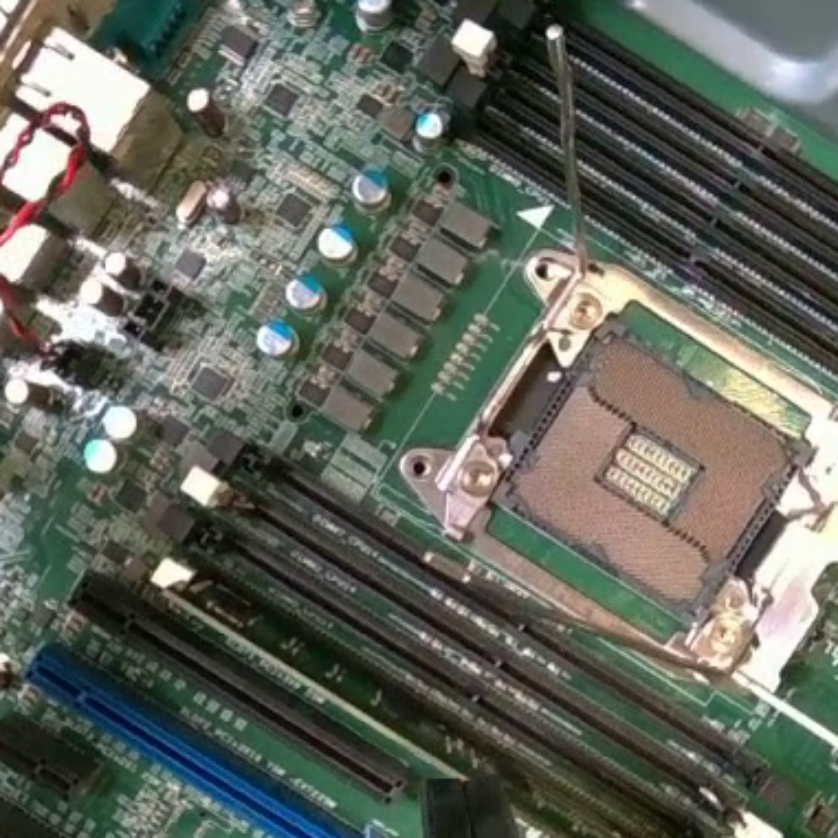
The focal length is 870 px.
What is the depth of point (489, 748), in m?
0.208
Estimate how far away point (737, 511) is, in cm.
20.7
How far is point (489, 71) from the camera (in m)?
0.192
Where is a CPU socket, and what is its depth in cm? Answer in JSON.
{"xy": [649, 476], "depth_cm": 20.8}
